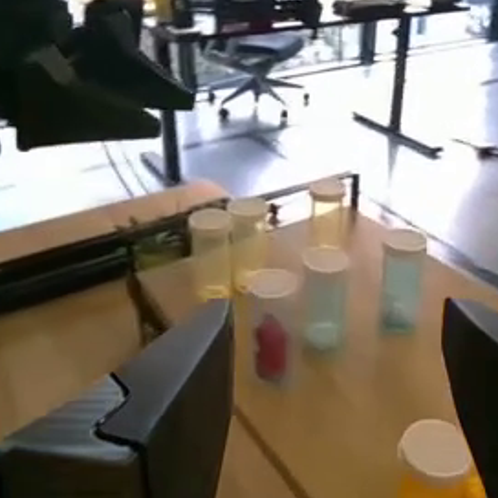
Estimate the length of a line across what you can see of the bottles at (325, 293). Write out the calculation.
Physical size ≈ 6.2 cm
Opposite edges: (325, 246), (327, 350)
Size in the image = √((327 - 325)² + (350 - 246)²) = 104 px
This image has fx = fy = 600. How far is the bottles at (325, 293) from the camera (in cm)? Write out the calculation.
Depth = focal length × physical size / size in the image = 600 × 6.2 / 104 = 35.8 cm
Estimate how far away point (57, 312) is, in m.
0.617
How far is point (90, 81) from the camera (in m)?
0.342
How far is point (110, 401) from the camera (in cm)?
6.6
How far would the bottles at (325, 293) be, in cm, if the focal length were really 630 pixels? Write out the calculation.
Depth = focal length × physical size / size in the image = 630 × 6.2 / 104 = 37.6 cm
